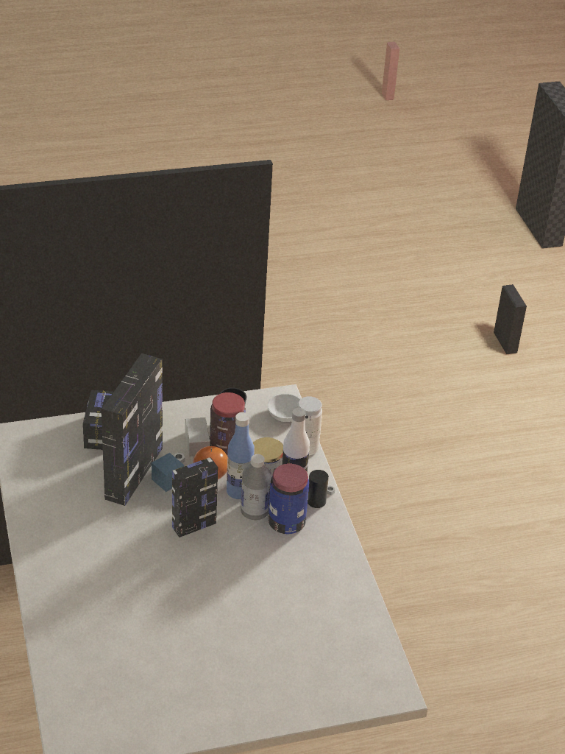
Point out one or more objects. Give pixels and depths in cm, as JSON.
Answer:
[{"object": "box", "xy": [194, 496], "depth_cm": 320.8}, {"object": "bottle", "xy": [238, 455], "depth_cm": 327.9}]

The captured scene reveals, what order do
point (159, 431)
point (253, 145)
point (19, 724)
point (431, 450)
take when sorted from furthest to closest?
point (253, 145) > point (431, 450) > point (19, 724) > point (159, 431)

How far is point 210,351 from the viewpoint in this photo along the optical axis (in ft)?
13.213

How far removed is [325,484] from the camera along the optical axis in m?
3.318

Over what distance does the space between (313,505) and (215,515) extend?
0.764 feet

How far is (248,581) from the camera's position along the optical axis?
317.9 centimetres

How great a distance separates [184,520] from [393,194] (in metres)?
3.058

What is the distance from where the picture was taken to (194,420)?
349.9cm

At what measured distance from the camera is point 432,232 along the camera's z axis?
5.820 meters

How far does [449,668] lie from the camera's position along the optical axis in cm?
415.1

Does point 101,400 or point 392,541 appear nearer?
point 101,400

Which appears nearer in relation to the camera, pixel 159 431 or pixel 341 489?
pixel 159 431

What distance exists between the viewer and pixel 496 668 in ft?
13.648

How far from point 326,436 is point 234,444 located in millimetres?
1615

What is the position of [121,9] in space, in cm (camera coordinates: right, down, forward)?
(-79.3, -181.4, 715.9)

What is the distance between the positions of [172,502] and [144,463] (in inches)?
7.30

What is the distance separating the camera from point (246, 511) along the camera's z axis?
10.867 feet

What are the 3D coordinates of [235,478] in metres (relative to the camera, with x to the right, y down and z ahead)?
(-0.109, 0.232, 3.327)
